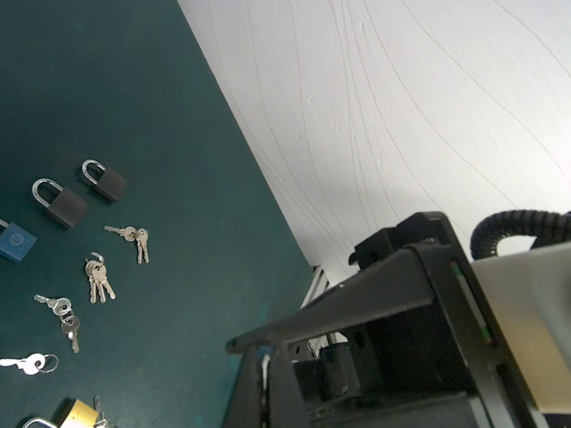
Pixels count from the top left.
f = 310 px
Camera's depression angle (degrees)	26
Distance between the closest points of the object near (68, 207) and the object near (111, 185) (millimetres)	26
